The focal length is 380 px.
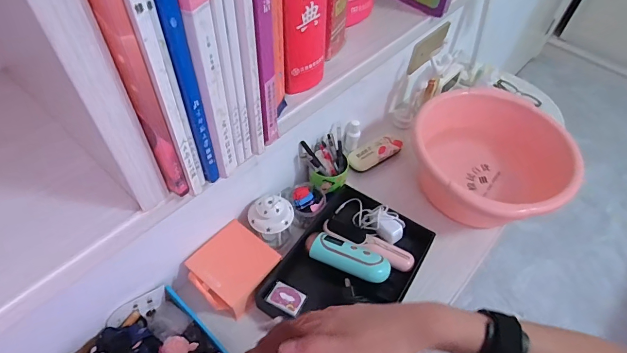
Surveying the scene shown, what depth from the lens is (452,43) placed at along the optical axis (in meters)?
1.11

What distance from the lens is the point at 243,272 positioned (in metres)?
0.71

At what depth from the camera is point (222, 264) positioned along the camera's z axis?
0.70 meters

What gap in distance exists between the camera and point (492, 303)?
1459 mm

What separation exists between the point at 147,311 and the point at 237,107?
55.7cm

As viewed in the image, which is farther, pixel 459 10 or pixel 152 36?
pixel 459 10

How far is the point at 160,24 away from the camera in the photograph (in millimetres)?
167

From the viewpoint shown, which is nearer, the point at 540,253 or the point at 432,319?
the point at 432,319

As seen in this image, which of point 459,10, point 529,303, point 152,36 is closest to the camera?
point 152,36

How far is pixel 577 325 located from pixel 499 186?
0.98 m

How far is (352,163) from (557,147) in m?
0.43

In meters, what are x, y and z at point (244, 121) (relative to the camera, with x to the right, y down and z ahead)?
(-0.044, -0.034, 0.241)

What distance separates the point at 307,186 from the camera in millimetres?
799

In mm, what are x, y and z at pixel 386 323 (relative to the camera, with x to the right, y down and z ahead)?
(61, 123, 313)

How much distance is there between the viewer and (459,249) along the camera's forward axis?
2.661 feet

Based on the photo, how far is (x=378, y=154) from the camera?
89.3 cm

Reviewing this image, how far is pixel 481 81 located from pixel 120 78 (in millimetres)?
1157

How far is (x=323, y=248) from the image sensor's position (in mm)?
689

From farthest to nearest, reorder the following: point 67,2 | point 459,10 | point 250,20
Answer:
point 459,10 > point 250,20 > point 67,2

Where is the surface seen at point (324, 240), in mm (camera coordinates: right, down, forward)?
(20, 120, 702)

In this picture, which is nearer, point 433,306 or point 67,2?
point 67,2

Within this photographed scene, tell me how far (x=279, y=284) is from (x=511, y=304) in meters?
1.18

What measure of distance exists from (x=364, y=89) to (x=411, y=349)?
2.156ft
